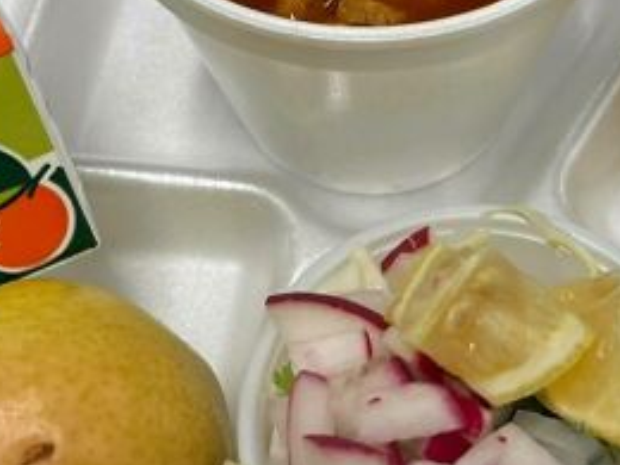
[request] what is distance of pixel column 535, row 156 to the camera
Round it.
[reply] 36 cm
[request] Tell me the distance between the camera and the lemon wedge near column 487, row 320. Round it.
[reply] 28 cm
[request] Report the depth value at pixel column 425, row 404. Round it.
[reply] 28 cm
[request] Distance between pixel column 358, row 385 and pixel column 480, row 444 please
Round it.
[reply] 2 cm
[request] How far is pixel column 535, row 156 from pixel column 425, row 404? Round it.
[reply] 9 cm
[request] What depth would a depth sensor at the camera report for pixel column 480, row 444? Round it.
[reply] 28 cm
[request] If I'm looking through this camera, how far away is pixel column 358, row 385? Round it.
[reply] 29 cm
